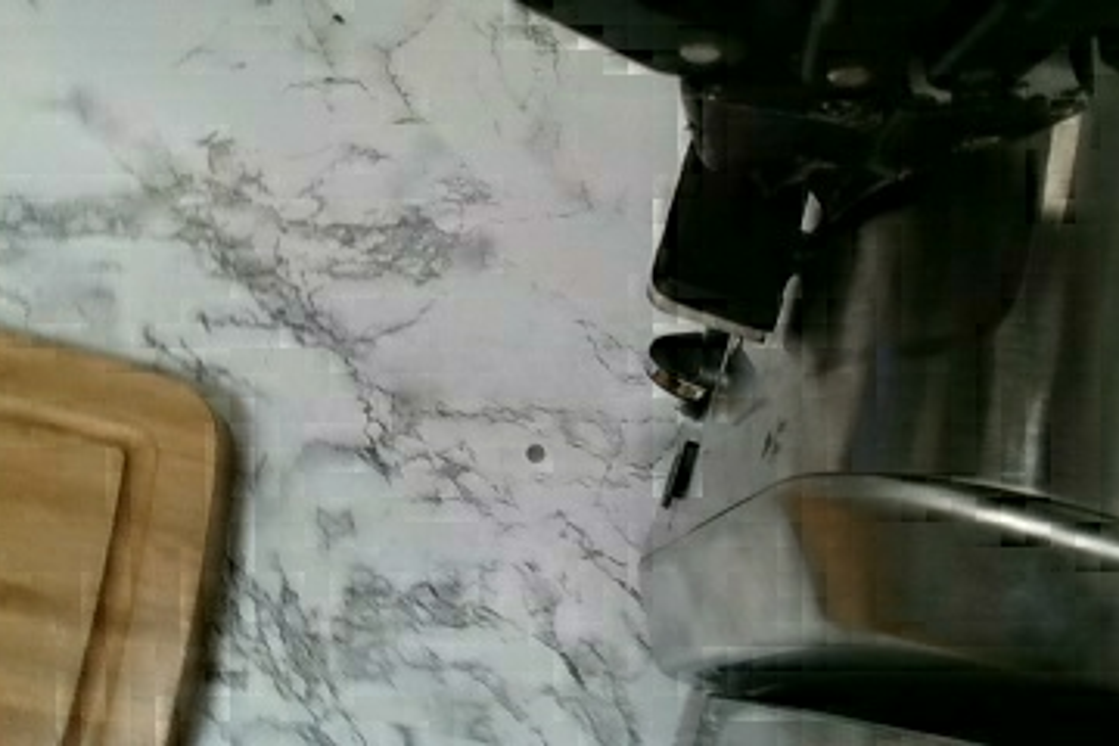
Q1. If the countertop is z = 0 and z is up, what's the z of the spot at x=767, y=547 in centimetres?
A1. It's 14.1 centimetres up.

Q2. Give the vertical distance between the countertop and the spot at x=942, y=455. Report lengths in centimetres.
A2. It's 17.5 centimetres up.

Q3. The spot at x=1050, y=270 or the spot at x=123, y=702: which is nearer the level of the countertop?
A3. The spot at x=123, y=702 is lower.

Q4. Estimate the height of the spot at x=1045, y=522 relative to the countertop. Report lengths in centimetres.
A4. It's 18.1 centimetres up.

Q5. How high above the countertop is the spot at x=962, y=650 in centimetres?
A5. Its height is 17.0 centimetres.

